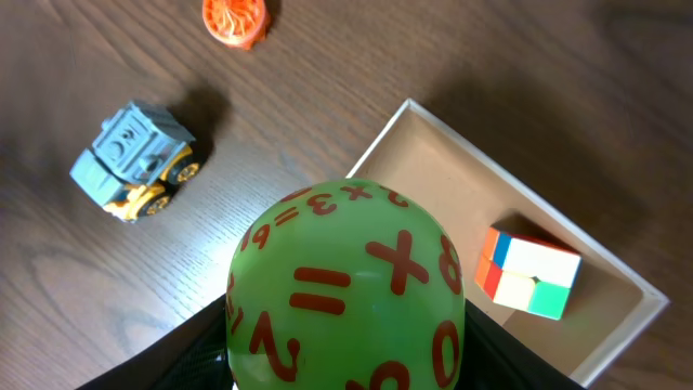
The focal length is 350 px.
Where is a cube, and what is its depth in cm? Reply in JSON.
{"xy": [527, 267], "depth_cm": 24.8}
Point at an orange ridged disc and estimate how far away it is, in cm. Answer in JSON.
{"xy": [236, 17], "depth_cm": 28.4}
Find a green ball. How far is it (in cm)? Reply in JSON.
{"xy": [344, 293], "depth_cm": 6.7}
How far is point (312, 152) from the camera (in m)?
0.312
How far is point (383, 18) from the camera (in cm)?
29.5
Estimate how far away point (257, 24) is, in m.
0.283
